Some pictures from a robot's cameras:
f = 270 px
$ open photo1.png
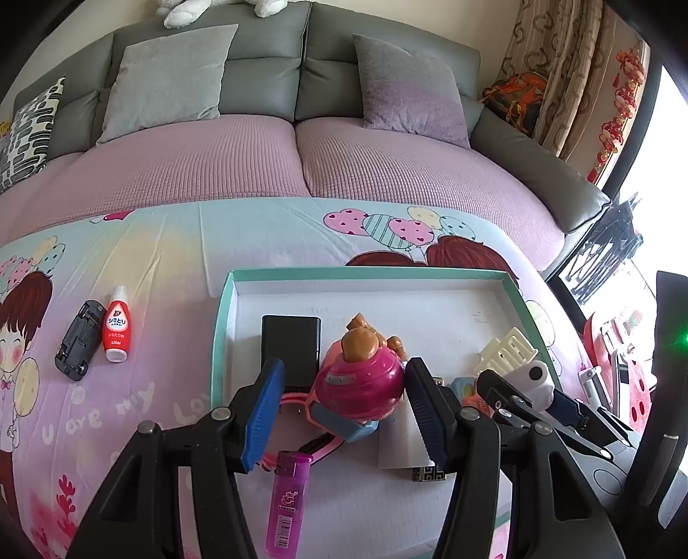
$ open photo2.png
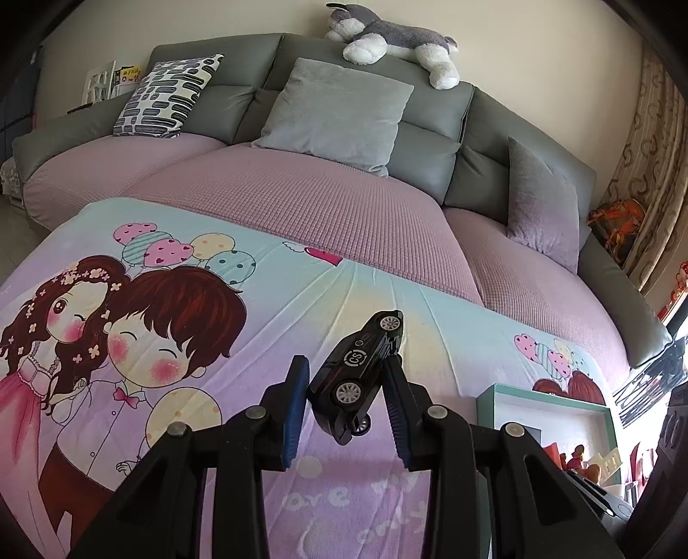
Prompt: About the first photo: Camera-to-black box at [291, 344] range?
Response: 17.0 cm

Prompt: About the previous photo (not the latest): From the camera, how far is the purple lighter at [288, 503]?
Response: 11.3 cm

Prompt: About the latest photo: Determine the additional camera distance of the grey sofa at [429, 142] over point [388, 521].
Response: 62.0 cm

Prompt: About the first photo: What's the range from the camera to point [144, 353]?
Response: 16.9 cm

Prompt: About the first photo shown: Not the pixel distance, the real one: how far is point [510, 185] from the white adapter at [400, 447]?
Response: 76.1 cm

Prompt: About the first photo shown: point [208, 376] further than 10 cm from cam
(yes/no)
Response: yes

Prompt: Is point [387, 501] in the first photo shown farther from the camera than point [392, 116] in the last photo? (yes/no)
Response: no

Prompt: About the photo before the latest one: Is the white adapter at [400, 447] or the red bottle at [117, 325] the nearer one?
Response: the white adapter

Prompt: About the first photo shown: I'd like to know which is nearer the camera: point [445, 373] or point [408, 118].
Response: point [445, 373]

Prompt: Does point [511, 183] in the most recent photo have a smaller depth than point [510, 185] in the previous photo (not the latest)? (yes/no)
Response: no

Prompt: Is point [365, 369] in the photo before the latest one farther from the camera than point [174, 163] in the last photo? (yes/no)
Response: no

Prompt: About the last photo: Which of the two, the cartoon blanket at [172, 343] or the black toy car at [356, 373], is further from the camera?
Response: the cartoon blanket

